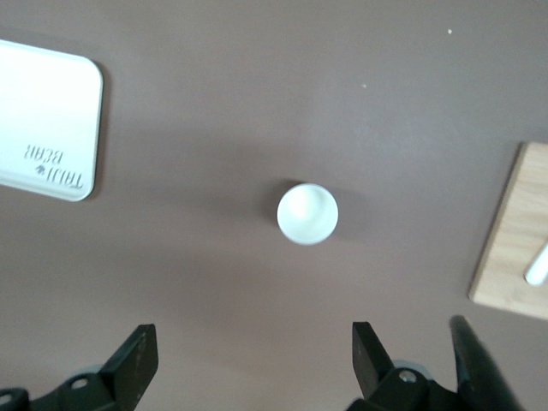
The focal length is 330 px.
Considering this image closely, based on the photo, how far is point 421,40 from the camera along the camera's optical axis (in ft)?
1.444

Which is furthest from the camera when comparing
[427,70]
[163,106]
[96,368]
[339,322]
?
[96,368]

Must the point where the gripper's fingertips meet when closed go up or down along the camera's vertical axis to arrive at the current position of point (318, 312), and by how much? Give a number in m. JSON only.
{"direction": "down", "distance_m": 0.111}

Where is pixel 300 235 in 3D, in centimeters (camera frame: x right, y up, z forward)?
(3.2, -3.7, 43.5)

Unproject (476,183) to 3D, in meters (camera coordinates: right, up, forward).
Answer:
(0.285, 0.033, 0.468)

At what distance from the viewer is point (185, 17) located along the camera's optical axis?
1.530 ft

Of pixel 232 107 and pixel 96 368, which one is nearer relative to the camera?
pixel 232 107

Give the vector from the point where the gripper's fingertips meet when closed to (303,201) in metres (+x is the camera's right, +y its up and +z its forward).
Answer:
(0.047, 0.067, 0.280)

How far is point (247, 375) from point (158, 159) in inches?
15.46

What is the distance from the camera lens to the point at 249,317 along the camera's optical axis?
1.798 feet

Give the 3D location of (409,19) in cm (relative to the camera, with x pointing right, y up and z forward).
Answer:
(17.8, 25.0, 43.7)

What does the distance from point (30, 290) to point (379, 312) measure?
1.990 ft

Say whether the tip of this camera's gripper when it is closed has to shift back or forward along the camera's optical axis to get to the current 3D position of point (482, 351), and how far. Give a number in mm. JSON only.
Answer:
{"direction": "back", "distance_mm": 59}

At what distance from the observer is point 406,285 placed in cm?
50.8

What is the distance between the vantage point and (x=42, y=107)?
51.2cm

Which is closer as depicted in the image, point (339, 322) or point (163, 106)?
point (163, 106)

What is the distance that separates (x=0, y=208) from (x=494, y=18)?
804 millimetres

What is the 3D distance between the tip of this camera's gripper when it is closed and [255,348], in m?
0.435

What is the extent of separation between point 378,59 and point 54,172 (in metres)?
0.526

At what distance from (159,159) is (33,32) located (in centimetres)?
26.3

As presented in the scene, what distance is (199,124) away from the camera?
1.623 ft

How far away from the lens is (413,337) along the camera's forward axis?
52.3cm

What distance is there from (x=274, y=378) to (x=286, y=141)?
39.8cm

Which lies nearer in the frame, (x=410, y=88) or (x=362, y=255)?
(x=410, y=88)

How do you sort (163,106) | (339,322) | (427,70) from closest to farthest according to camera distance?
(427,70) < (163,106) < (339,322)

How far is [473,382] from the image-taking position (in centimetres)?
9.5

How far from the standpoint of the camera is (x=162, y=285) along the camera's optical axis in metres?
0.554
